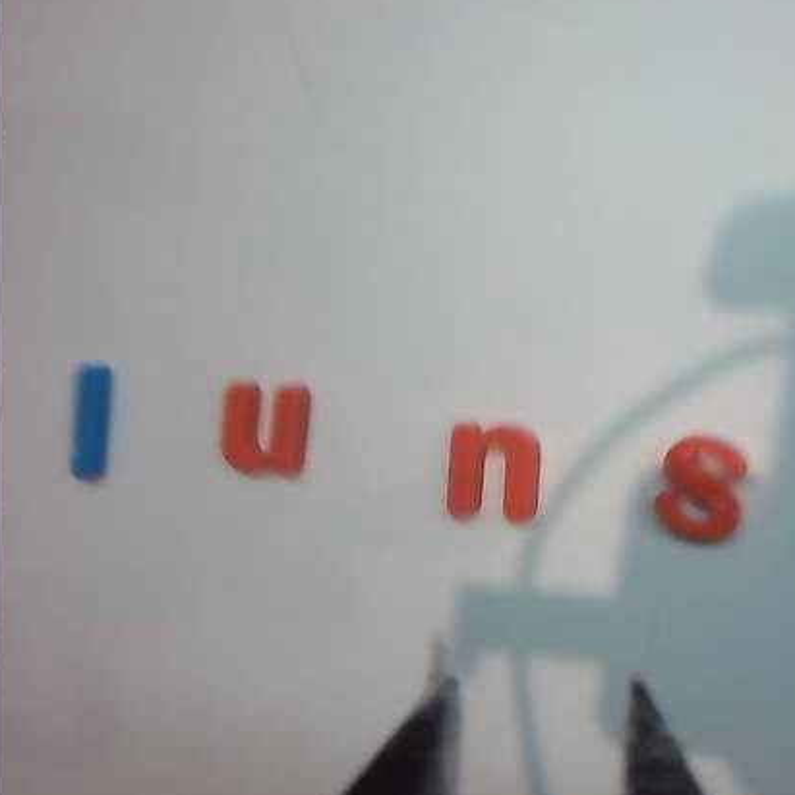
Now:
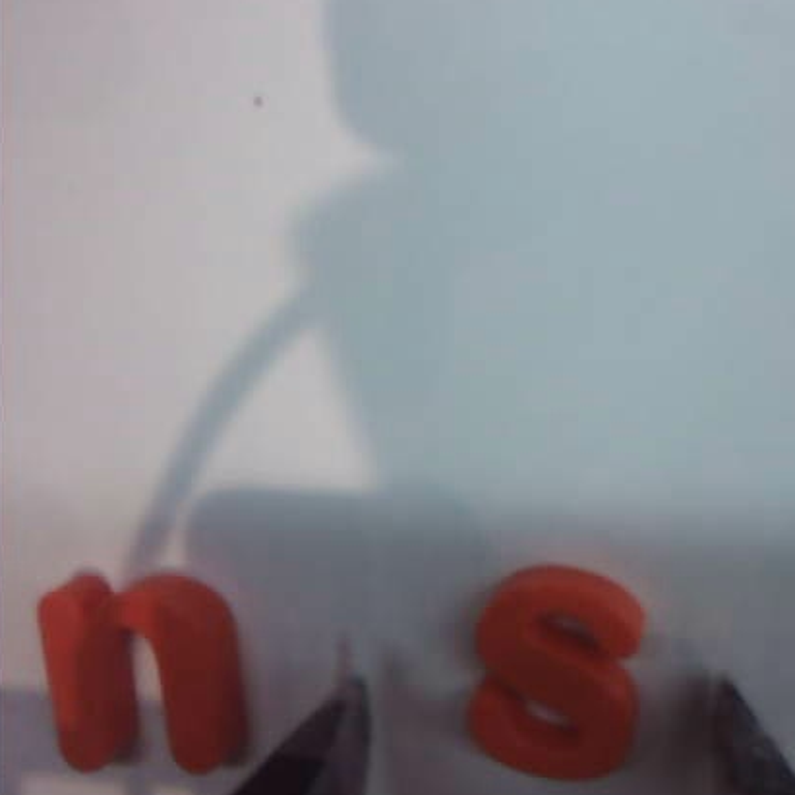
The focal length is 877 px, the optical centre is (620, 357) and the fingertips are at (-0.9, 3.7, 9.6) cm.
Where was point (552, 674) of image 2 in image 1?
[701, 483]
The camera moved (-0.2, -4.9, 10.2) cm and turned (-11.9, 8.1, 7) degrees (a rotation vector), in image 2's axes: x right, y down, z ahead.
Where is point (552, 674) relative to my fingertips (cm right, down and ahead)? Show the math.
In image 1: (701, 483)
Lens distortion: small
With the camera's turn undone = (701, 483) rotated by (11.9, -8.1, -7) degrees = (580, 297)
Parallax in y = 297 - 674 = -377 px
Pixels from centre = 297 - 357 = -60 px
Depth = (focal length × move down - pixels from centre × move ahead) / parallax = (877 × (-4.9) - (-60) × 10.2) / (-377) = (-4297.3 - (-612)) / (-377) = -3685.3 / (-377) = 9.8 cm
Right of the camera = (x - centre x) × depth / focal length = (552 - 620) × 9.8 / 877 = -0.8 cm
Down from the camera = (y - centre y) × depth / focal length = (674 - 357) × 9.8 / 877 = 3.5 cm
From the fingertips = (right, down, depth) - fingertips = (-0.8, 3.5, 9.8) - (-0.9, 3.7, 9.6) = (0.1, -0.2, 0.2) cm
Would closing now pinch that exact spot? yes
